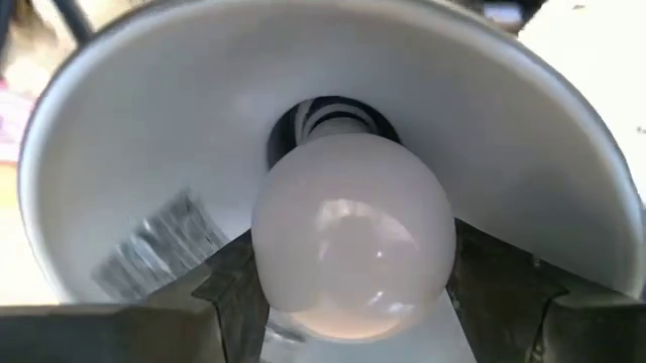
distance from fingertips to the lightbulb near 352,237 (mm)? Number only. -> 36
